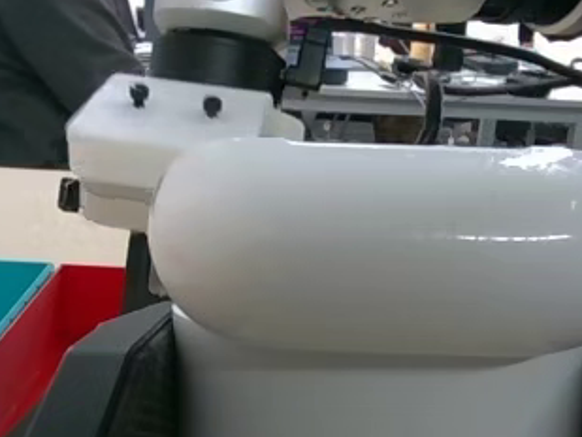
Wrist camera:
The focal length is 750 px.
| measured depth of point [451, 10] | 11.4in |
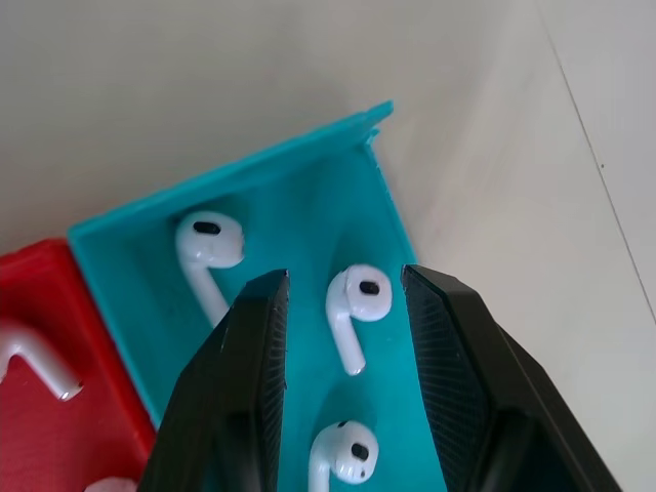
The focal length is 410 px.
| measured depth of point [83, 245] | 3.9in |
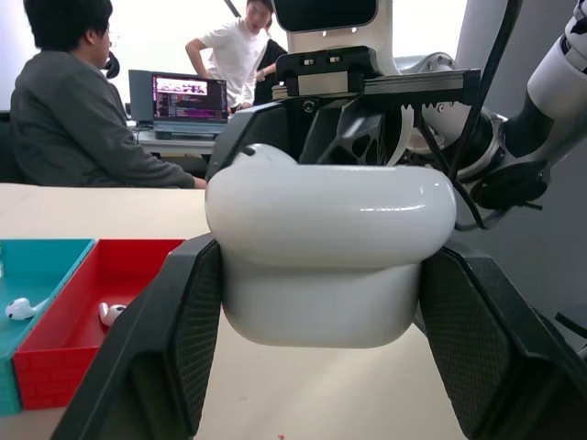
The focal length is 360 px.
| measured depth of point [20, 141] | 37.9in |
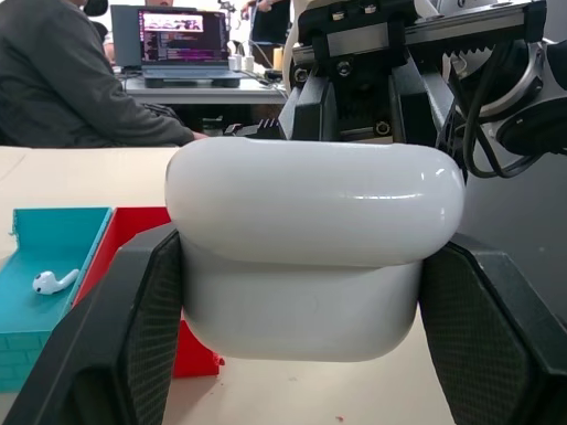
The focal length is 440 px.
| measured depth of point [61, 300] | 12.5in |
